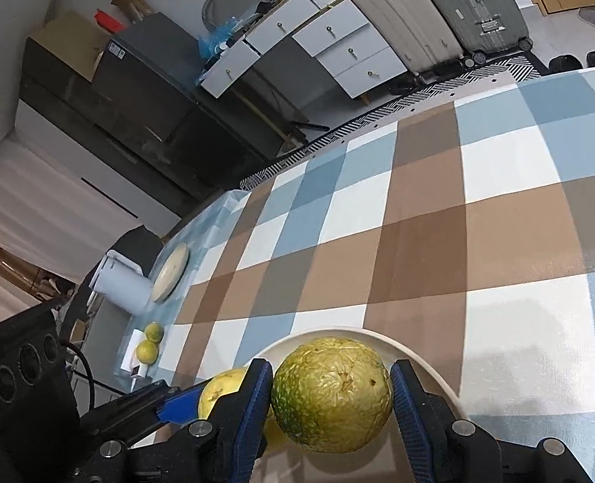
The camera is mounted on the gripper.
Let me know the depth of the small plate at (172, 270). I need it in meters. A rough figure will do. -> 0.87 m.
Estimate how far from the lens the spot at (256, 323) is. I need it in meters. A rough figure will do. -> 0.27 m.
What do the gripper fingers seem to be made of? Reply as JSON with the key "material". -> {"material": "plastic"}
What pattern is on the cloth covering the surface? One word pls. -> Checkered
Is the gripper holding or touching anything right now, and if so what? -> It has a round, wrinkled yellow-green fruit between its fingers.
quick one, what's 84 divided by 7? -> 84 divided by 7 is 12.
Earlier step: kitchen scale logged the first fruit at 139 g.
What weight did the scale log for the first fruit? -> The scale logged 139 g for the first fruit.
